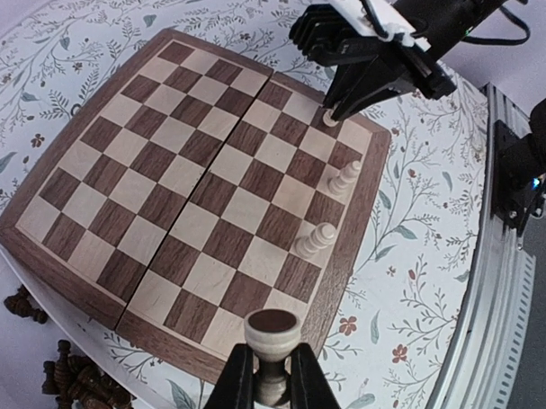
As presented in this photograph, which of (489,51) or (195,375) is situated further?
(489,51)

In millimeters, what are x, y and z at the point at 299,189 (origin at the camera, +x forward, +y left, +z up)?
(259, -23, 13)

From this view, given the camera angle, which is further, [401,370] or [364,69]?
[401,370]

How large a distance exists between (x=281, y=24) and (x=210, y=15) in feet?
0.33

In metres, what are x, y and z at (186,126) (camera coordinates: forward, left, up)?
(0.258, 0.076, 0.069)

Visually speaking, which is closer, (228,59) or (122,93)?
(122,93)

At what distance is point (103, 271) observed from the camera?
0.20m

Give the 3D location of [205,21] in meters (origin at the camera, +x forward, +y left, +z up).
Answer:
(0.354, 0.090, 0.245)

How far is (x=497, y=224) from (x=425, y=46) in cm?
28.6

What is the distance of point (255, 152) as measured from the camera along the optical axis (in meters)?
0.26

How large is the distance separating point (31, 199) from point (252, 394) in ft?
0.81

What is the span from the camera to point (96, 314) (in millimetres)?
186

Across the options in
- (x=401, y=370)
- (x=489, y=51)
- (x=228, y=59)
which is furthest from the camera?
(x=489, y=51)

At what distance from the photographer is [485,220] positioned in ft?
1.08

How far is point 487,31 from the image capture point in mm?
394

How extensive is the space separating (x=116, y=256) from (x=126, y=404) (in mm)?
113

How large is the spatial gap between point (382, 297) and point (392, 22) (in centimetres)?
22.8

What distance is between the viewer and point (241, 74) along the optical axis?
29.3cm

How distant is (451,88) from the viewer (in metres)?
0.20

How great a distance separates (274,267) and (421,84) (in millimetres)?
186

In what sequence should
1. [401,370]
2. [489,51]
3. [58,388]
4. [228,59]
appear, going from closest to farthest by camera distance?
[58,388] → [401,370] → [228,59] → [489,51]

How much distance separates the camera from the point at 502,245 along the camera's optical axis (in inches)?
12.73

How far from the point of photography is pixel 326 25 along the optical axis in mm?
140
